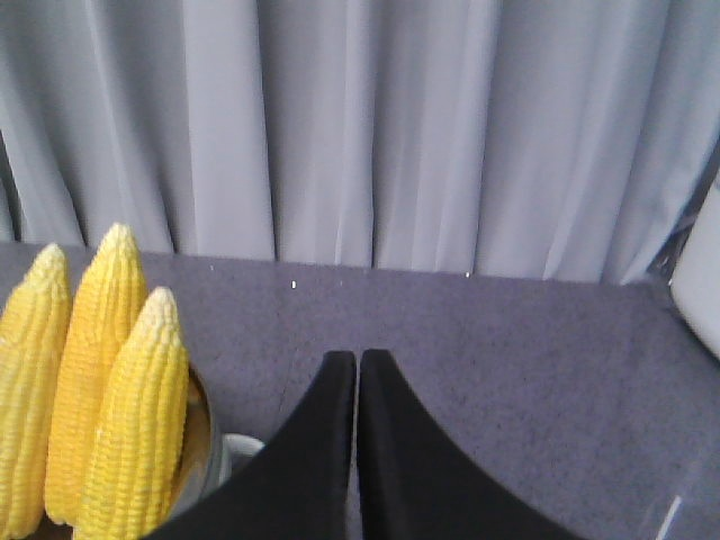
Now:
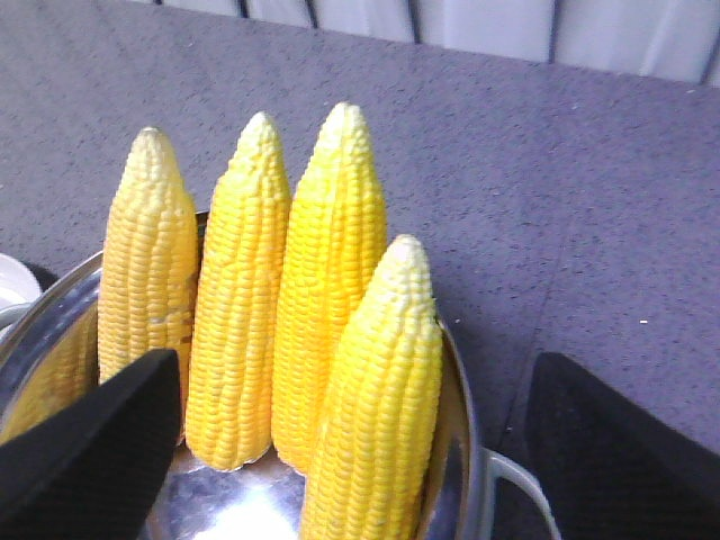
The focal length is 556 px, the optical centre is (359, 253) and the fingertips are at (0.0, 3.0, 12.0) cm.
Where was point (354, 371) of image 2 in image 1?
[124, 375]
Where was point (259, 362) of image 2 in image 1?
[37, 427]
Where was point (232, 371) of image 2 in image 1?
[11, 435]
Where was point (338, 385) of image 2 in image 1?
[111, 392]
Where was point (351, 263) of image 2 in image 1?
[122, 320]
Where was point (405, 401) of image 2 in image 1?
[162, 388]
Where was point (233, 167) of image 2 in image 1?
[28, 277]
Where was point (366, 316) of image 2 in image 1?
[133, 338]
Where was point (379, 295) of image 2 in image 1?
[143, 323]
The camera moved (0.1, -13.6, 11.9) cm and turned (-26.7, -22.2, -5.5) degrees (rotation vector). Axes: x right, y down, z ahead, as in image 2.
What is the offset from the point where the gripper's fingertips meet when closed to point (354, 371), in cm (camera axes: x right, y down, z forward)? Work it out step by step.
In image 1: (124, 375)
Lens distortion: small
Without the rotation = (124, 375) rotated by (26.7, 22.2, 5.5) degrees = (356, 97)
Parallax in y = 97 − 371 = -274 px
Pixels from centre = 97 − 253 = -156 px
Depth = (focal length × move down − pixels from centre × move ahead) / parallax = (556 × (-13.6) − (-156) × 11.9) / (-274) = (-7561.6 − (-1856.4)) / (-274) = -5705.2 / (-274) = 20.8 cm
Right of the camera = (x − centre x) × depth / focal length = (354 − 359) × 20.8 / 556 = -0.2 cm
Down from the camera = (y − centre y) × depth / focal length = (371 − 253) × 20.8 / 556 = 4.4 cm
From the fingertips = (right, down, depth) − fingertips = (-0.2, 4.4, 20.8) − (0.0, 3.0, 12.0) = (-0.2, 1.4, 8.8) cm
Between the fingers? no
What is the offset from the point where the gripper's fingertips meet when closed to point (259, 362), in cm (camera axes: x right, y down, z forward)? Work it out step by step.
In image 1: (37, 427)
Lens distortion: small
Without the rotation = (37, 427) rotated by (26.7, 22.2, 5.5) degrees = (287, 137)
Parallax in y = 137 − 362 = -225 px
Pixels from centre = 137 − 253 = -116 px
Depth = (focal length × move down − pixels from centre × move ahead) / parallax = (556 × (-13.6) − (-116) × 11.9) / (-225) = (-7561.6 − (-1380.4)) / (-225) = -6181.2 / (-225) = 27.5 cm
Right of the camera = (x − centre x) × depth / focal length = (259 − 359) × 27.5 / 556 = -4.9 cm
Down from the camera = (y − centre y) × depth / focal length = (362 − 253) × 27.5 / 556 = 5.4 cm
From the fingertips = (right, down, depth) − fingertips = (-4.9, 5.4, 27.5) − (0.0, 3.0, 12.0) = (-4.9, 2.4, 15.5) cm
Between the fingers? no
